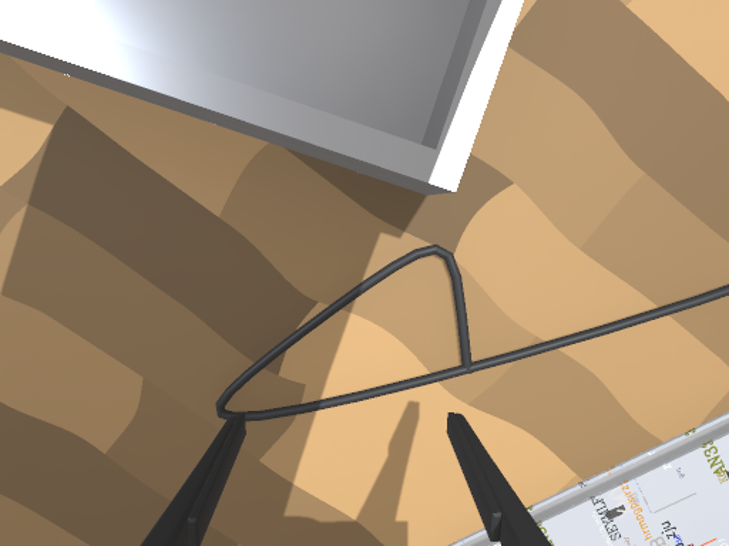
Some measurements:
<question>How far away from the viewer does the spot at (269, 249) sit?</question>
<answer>15 centimetres.</answer>
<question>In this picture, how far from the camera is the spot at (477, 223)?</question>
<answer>15 centimetres.</answer>
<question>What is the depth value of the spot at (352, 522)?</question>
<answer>17 centimetres.</answer>
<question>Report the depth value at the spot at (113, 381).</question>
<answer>16 centimetres.</answer>
